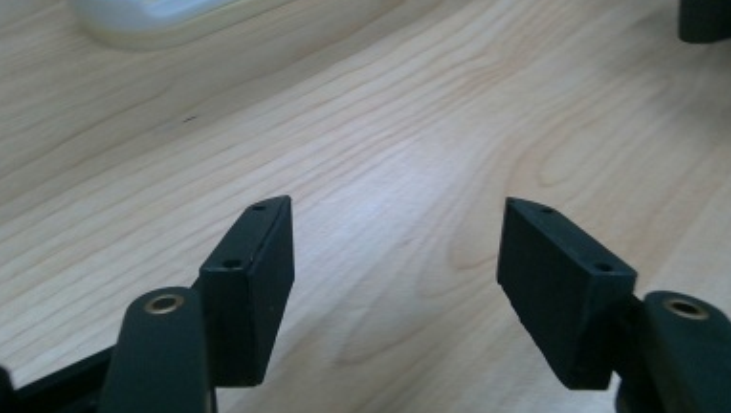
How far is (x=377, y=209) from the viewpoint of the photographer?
0.14 m

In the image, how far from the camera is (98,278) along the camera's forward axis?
0.12 m

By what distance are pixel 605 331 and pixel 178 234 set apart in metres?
0.12

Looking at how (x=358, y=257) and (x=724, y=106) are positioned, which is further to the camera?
(x=724, y=106)

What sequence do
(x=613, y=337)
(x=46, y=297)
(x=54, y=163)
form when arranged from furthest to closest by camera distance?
1. (x=54, y=163)
2. (x=46, y=297)
3. (x=613, y=337)

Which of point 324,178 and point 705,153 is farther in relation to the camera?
point 705,153

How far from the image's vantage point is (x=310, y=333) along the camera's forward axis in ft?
0.39

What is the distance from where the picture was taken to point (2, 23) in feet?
0.59

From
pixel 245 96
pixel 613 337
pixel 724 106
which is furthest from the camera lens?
pixel 724 106

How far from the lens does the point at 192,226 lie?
0.13 meters

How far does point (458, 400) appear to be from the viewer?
4.41 inches

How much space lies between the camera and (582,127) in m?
0.17

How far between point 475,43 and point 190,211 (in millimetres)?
151

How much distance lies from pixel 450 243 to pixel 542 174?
0.05 meters

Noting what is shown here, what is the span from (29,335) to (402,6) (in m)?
0.20

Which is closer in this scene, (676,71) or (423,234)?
(423,234)

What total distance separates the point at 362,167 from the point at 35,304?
0.357 feet

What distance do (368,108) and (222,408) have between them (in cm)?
11.8

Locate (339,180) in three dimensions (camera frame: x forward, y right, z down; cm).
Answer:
(14.8, -0.9, -0.9)

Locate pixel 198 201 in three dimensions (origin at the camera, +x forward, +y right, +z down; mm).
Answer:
(139, -57, -2)

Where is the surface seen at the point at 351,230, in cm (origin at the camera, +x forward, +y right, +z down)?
(13.7, -0.5, 0.8)

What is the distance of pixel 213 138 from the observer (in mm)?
155

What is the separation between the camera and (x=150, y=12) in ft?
0.54
